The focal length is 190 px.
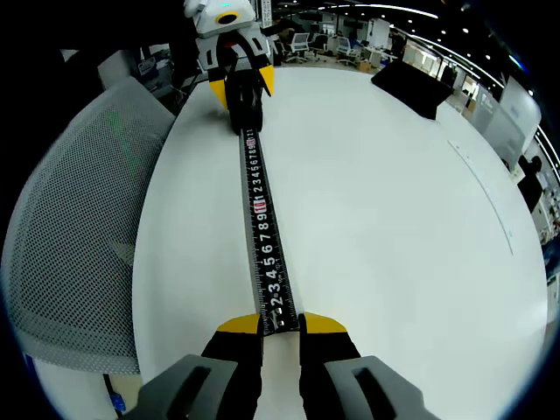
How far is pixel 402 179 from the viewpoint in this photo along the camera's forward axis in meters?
0.193

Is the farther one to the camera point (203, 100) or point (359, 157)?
point (203, 100)

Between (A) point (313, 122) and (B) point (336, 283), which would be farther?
(A) point (313, 122)

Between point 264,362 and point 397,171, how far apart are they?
253 mm

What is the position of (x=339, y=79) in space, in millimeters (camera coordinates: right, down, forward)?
(152, -380, 366)

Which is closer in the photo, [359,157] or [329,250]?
[329,250]

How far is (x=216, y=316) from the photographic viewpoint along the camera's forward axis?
0.128 metres

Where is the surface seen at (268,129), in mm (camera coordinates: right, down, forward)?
(-19, -130, 237)

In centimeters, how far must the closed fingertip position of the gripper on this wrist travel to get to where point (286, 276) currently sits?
2.4

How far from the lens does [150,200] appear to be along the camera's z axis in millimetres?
184

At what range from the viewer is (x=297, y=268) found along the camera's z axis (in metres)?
0.146

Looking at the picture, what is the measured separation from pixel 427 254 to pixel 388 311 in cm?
7.7

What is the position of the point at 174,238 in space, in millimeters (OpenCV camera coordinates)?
(-105, 16, 160)

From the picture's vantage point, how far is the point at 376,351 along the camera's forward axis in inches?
4.31

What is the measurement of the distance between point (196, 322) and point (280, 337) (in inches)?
2.71

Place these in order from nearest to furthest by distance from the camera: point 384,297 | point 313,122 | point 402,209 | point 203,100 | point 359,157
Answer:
point 384,297 → point 402,209 → point 359,157 → point 313,122 → point 203,100

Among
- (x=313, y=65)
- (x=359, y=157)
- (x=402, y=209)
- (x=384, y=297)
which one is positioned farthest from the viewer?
(x=313, y=65)

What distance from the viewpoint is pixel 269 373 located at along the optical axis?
0.105 m

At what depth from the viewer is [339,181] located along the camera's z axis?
0.621 ft

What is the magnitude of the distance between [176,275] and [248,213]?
8.9cm

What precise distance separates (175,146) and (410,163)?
1.147ft

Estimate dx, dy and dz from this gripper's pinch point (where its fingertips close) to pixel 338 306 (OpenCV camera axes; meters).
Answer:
(0.040, 0.005, 0.005)

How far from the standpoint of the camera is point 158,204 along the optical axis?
18.1 centimetres

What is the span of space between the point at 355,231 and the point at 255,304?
0.355ft

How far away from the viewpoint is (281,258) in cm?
14.4

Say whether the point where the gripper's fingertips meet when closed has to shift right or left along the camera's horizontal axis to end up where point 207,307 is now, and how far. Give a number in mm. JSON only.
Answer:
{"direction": "left", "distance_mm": 64}

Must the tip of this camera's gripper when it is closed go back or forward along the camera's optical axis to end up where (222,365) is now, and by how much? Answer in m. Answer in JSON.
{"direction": "back", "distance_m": 0.076}
